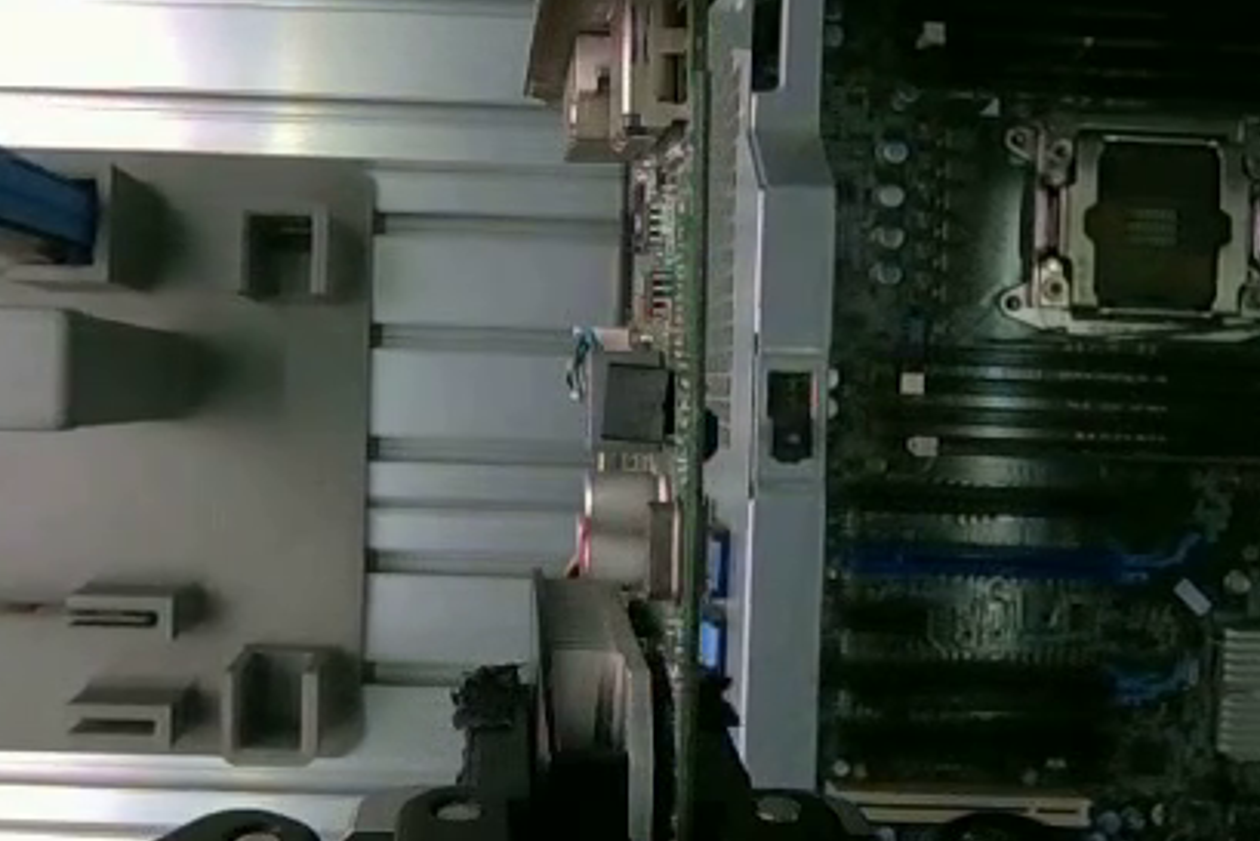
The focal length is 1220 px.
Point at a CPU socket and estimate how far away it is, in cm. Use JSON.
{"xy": [1150, 211], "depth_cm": 41.0}
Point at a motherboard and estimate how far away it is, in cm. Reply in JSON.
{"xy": [1169, 556], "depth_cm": 40.8}
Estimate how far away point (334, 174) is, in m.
0.42
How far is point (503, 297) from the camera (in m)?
0.43
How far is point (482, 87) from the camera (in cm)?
42.7
